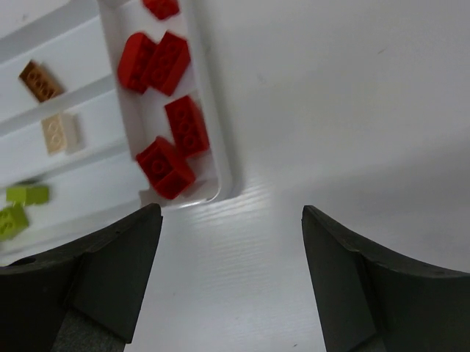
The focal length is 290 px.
how far in front of the tool tip is the red lego @ (139,48), along the approach
Reply in plain English. In the pointing direction, the distance still to close between the jaws and the red lego @ (139,48) is 8.8 inches.
how far in front of the tool tip is the yellow-green lego @ (25,194), along the approach
Reply in plain English. In the pointing direction, the distance still to close between the jaws and the yellow-green lego @ (25,194) is 4.7 inches.
Sideways move to line up with the yellow-green lego @ (25,194), please. Reply in plain English. The TCP must translate sideways to align with the yellow-green lego @ (25,194), by 10.1 inches left.
Check: the red lego @ (139,48) lies to the left of the end effector? yes
